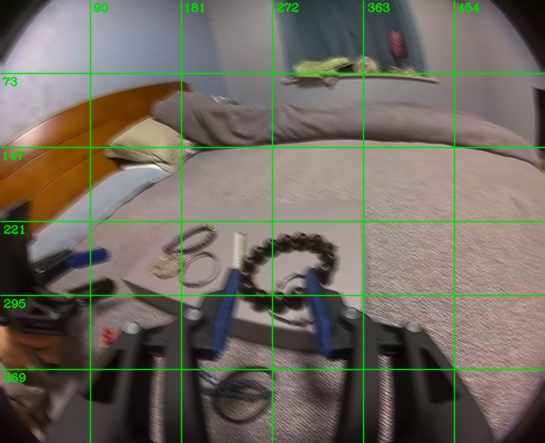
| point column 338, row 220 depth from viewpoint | 22.3 centimeters |
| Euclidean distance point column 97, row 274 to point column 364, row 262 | 43.0 centimeters |
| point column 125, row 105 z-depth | 88.9 centimeters |
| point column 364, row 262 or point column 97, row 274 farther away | point column 97, row 274 |
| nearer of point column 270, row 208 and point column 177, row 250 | point column 177, row 250 |
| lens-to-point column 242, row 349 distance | 16.1 centimeters |
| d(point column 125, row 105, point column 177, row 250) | 124.4 centimeters |
